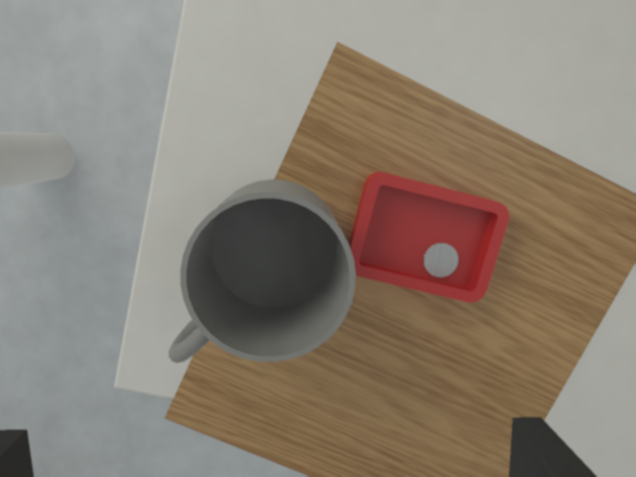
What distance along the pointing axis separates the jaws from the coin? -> 0.241m.
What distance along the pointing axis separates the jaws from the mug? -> 0.239m.
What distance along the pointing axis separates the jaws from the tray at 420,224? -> 0.244m.
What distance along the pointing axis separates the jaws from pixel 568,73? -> 0.253m.
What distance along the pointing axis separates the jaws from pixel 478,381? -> 0.245m.
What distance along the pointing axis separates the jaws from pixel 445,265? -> 0.241m.
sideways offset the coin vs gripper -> Right 0.097m.
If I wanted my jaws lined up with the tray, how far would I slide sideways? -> Right 0.083m.
